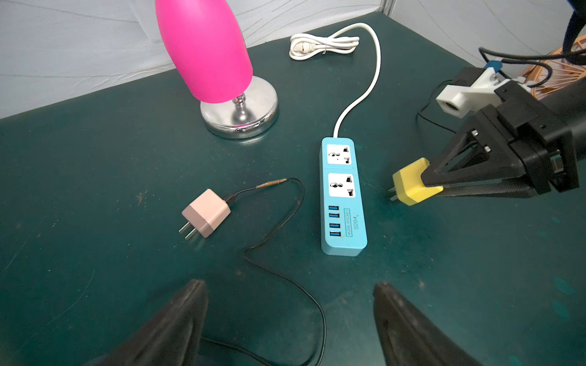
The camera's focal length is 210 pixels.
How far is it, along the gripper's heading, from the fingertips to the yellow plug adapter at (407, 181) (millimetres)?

About 163 millimetres.

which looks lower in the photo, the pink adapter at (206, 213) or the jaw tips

The jaw tips are lower in the photo.

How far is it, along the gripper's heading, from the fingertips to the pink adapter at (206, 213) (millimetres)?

About 149 millimetres.

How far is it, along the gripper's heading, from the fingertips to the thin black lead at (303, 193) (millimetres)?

About 193 millimetres.

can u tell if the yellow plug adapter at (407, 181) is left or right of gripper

I'm going with right.

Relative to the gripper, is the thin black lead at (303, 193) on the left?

no

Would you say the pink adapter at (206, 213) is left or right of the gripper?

left

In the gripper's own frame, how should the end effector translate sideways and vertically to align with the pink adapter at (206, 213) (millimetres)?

Aligning the claw with the pink adapter at (206, 213) in the tool frame takes 105 millimetres left and 63 millimetres down.

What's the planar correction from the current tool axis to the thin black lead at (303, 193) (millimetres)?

The sideways and vertical offset from the gripper's axis to the thin black lead at (303, 193) is 19 millimetres right and 63 millimetres down.

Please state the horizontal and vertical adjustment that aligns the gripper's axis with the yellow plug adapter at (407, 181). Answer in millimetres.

The gripper should go 145 millimetres right and 28 millimetres down.

